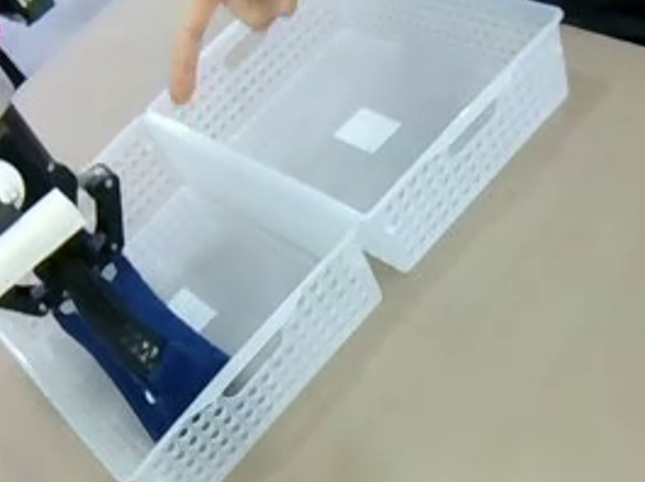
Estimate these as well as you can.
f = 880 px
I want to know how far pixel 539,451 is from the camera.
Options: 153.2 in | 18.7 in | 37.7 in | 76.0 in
18.7 in
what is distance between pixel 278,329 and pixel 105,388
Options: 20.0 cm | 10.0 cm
20.0 cm
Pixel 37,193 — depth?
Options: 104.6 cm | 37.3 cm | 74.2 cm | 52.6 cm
52.6 cm
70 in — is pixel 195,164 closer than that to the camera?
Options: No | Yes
Yes
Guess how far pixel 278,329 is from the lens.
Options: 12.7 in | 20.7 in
20.7 in
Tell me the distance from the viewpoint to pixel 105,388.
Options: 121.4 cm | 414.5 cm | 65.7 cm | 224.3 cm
65.7 cm
